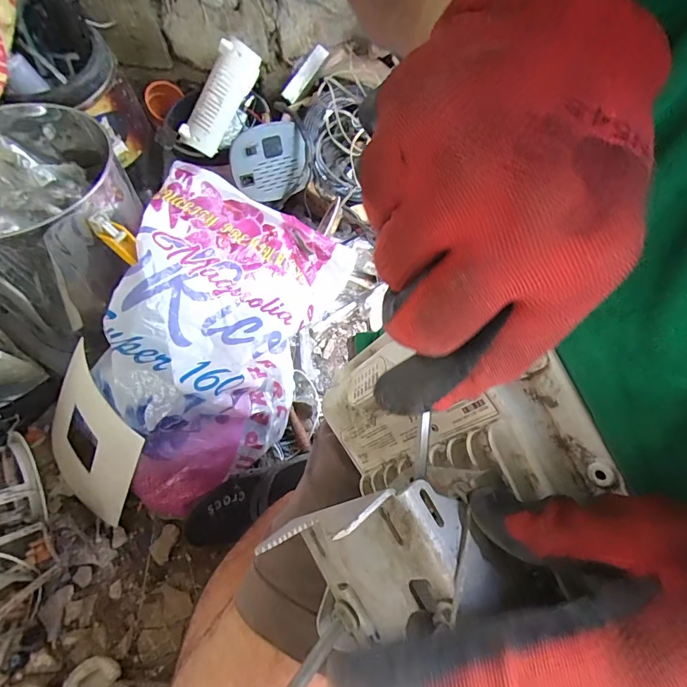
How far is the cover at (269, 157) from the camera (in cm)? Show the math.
Edge pixels: (270, 122), (269, 203)
Actual size ≈ 17.1 cm
Apparent size = sqrt((270 - 269)^2 + (203 - 122)^2) = 81 px
Focal length ≈ 410 px
Distance = focal length * actual size / apparent size = 410 * 17.1 / 81 = 86.6 cm
